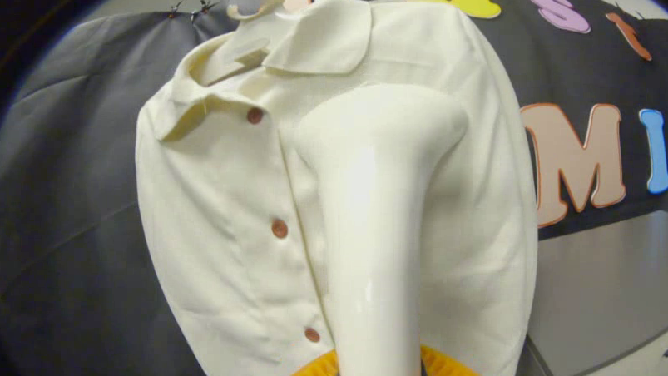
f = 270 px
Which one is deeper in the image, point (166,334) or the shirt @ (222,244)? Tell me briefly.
Point (166,334) is more distant.
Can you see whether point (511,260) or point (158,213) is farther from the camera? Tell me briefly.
Point (158,213) is deeper.
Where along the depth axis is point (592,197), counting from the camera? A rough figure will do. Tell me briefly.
Looks like 44 centimeters.
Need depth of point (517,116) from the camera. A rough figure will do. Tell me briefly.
It's about 18 centimeters away.
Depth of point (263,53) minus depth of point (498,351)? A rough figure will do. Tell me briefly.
Roughly 7 centimeters.
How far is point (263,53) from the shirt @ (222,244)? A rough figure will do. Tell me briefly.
20 centimeters
